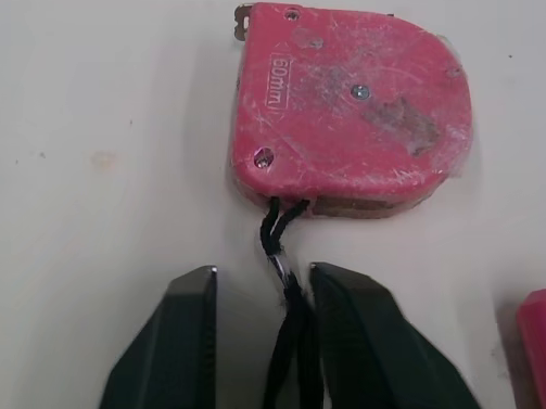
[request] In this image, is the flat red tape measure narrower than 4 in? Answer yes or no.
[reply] yes
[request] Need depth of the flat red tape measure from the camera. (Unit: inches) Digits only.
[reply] 4.1
